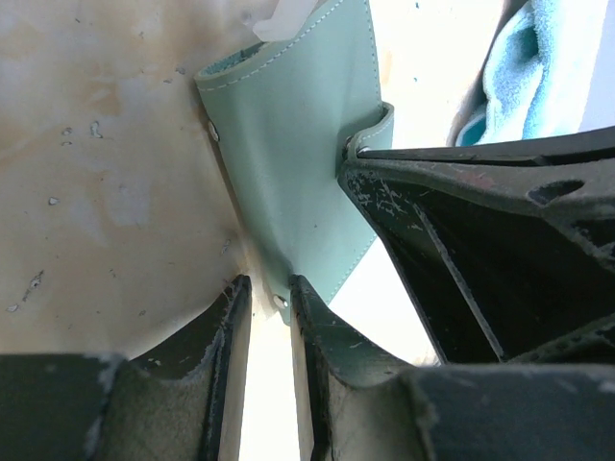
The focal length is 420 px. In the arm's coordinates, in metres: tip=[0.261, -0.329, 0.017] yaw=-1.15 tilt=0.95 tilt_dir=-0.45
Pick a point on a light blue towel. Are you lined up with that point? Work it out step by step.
Light blue towel: at (539, 67)
Going straight down, the gripper lands at: (261, 281)
Error right in the picture ≈ 0.266 m
Error up in the picture ≈ 0.085 m
Picture right, in the arm's axes = (cos(yaw), sin(yaw)) = (cos(-1.15), sin(-1.15)) = (0.408, -0.913)
Picture up, in the arm's axes = (-sin(yaw), cos(yaw)) = (0.913, 0.408)
Move = error right * picture right + error up * picture up = 0.266 * (0.408, -0.913) + 0.085 * (0.913, 0.408) = (0.186, -0.208) m
Goal = tip + move = (0.261, -0.329) + (0.186, -0.208) = (0.447, -0.537) m
Distance to move = sqrt(0.186^2 + (-0.208)^2) = 0.279 m
Lined up (within 0.02 m)? 0.279 >= 0.02, so no
